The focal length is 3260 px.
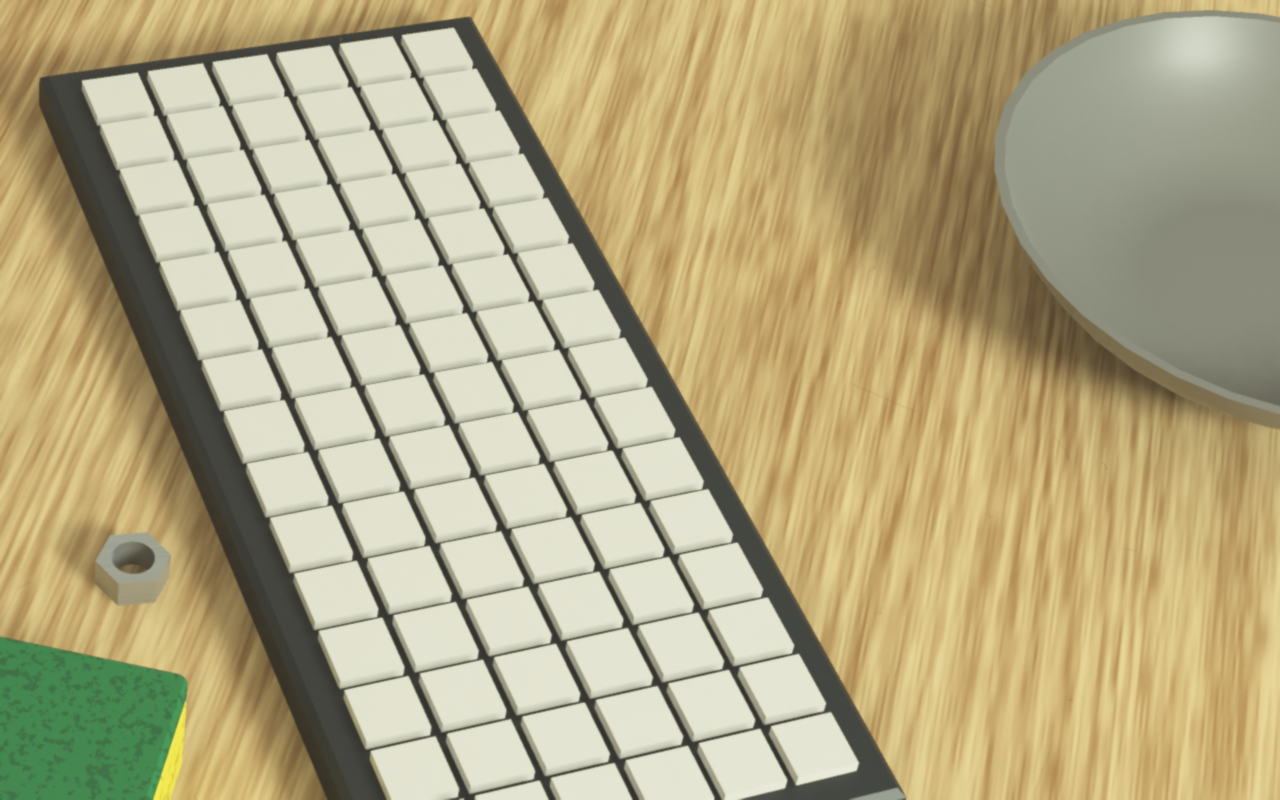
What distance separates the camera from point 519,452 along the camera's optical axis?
83.3 centimetres

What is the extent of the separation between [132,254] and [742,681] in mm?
207

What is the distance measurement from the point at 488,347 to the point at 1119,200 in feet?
0.684

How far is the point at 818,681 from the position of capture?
0.798m

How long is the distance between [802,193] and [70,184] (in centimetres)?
21.0

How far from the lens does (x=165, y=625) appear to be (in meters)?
0.798

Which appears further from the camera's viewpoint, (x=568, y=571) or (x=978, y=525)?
(x=978, y=525)

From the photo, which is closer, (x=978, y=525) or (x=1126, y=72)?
(x=978, y=525)

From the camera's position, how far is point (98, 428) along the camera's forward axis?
841 millimetres

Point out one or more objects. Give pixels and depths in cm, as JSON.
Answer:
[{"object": "keyboard", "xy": [443, 436], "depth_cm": 83.4}]

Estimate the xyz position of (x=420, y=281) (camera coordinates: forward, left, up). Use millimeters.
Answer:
(873, 59, 32)

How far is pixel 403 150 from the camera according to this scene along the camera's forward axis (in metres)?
0.909

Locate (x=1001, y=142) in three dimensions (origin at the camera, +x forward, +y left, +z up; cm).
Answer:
(91.8, -10.2, 7.3)

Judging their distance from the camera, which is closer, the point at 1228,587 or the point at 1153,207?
the point at 1228,587

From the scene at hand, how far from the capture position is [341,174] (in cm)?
89.9

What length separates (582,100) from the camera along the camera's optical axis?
963 mm

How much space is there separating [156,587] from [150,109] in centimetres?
16.7

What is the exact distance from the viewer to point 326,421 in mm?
831
